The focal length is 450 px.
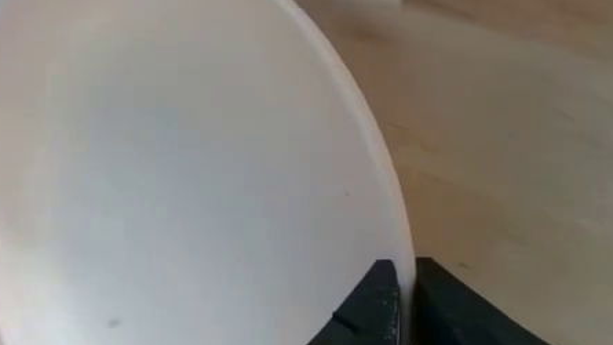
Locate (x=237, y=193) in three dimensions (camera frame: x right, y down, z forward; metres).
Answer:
(-0.024, 0.008, 0.163)

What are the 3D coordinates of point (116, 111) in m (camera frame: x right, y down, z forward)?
(-0.071, -0.023, 0.179)

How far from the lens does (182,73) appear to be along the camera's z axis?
6.37 inches

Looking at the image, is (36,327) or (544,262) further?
(36,327)

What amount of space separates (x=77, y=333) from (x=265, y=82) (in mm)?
136

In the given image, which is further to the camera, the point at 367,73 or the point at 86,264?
the point at 86,264

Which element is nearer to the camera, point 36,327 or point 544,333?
point 544,333

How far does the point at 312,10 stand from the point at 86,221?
0.421ft

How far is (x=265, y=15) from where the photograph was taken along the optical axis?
0.140m

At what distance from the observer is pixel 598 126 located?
0.381 feet

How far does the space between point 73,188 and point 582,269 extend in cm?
19.3

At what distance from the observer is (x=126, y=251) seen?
19.0cm

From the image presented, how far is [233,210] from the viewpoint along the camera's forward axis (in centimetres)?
16.5

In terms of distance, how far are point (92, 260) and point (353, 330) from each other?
162 mm

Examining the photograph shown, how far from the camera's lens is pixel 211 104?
0.161 m

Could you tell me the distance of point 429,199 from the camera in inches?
5.39

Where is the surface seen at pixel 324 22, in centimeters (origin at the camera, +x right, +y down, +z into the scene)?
(0.6, -4.8, 14.6)

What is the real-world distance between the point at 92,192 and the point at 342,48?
0.120 meters

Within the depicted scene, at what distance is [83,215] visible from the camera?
0.197 metres

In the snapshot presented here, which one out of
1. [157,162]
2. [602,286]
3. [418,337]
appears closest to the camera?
[418,337]

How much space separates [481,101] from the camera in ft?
0.422

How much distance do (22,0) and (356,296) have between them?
0.543 ft

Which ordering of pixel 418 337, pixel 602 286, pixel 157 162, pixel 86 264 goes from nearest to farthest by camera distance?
pixel 418 337
pixel 602 286
pixel 157 162
pixel 86 264
